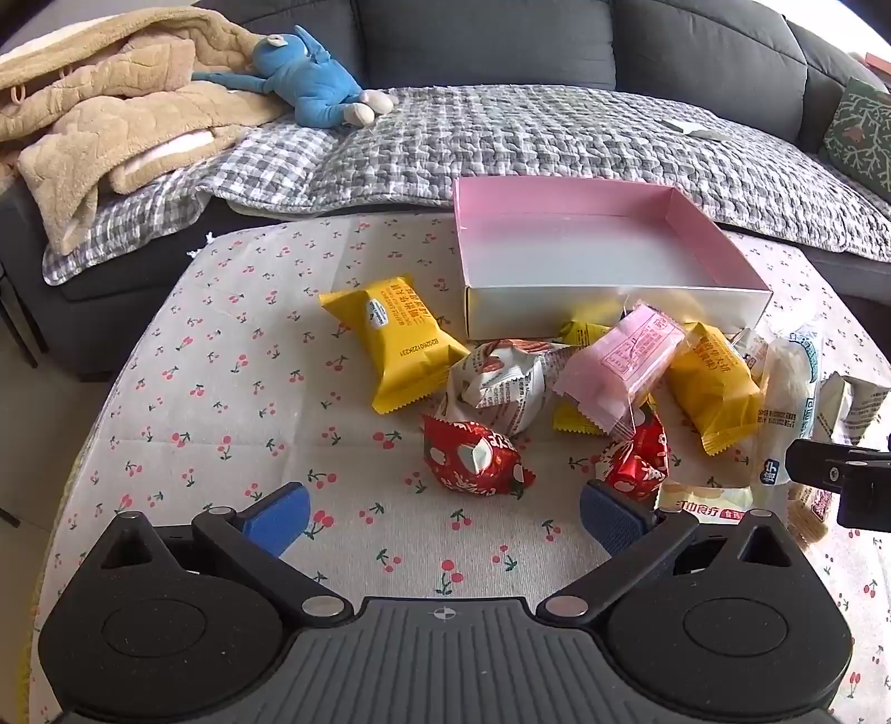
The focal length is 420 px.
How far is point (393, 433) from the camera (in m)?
0.254
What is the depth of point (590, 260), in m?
0.356
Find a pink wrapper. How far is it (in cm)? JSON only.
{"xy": [607, 378], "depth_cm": 19.9}
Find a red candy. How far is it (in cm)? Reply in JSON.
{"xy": [471, 458], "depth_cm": 19.0}
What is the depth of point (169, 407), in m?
0.273
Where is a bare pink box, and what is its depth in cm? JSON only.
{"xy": [552, 250], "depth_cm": 37.0}
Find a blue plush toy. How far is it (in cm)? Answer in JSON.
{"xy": [295, 69], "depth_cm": 56.4}
